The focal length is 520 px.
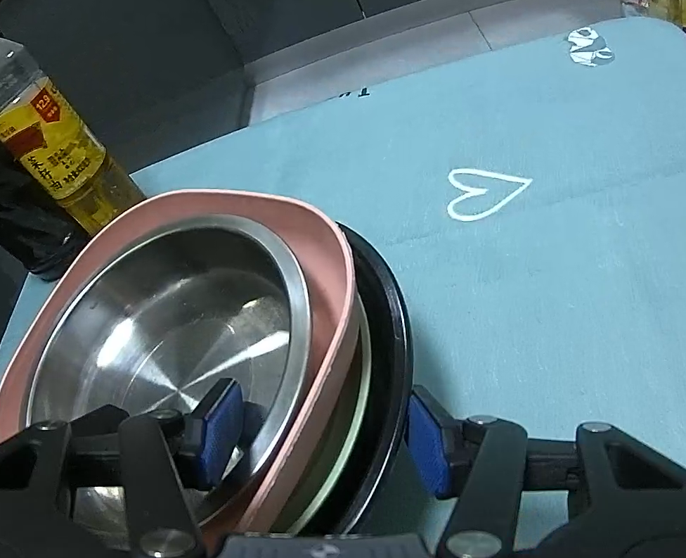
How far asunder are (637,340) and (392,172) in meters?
0.185

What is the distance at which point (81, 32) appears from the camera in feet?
2.507

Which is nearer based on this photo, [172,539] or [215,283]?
[172,539]

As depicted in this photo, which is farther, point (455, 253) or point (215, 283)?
point (455, 253)

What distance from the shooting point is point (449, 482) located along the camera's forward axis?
0.097 meters

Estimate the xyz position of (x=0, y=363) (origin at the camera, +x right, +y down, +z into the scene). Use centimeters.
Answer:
(-29.7, 7.5, 38.0)

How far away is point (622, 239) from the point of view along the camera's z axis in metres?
0.239

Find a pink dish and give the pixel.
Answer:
(337, 286)

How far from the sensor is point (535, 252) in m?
0.255

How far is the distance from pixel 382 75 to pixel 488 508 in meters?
1.444

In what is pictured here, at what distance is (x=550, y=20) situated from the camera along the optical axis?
126.9 cm

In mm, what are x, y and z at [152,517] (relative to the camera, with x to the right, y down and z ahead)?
(-25, 32, 62)

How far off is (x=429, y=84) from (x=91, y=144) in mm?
256

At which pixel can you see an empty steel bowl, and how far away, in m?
[176,321], 0.197 m

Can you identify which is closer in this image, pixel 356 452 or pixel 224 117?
pixel 356 452

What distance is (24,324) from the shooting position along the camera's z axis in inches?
15.57

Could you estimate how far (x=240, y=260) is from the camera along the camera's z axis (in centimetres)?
18.4

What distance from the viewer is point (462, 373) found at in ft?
0.766

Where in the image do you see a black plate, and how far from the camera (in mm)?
[397, 335], 152 mm

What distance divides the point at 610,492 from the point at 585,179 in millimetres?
244
